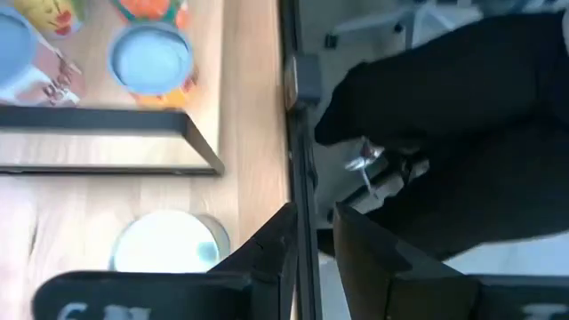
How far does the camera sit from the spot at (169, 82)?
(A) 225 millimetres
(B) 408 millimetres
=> (A) 225 millimetres
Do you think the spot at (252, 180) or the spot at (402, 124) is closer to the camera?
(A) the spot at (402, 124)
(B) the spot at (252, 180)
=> (B) the spot at (252, 180)
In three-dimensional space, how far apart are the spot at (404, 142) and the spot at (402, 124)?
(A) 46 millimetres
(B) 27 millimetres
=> (A) 46 millimetres
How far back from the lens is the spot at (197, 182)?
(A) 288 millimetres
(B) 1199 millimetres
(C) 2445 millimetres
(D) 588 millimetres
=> (A) 288 millimetres
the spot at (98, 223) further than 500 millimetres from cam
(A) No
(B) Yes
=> (A) No
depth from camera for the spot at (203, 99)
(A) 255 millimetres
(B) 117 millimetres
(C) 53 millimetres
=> (A) 255 millimetres
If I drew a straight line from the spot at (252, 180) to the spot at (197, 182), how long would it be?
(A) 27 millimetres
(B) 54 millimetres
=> (B) 54 millimetres
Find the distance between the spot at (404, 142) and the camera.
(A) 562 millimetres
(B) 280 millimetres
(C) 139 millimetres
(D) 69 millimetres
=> (A) 562 millimetres
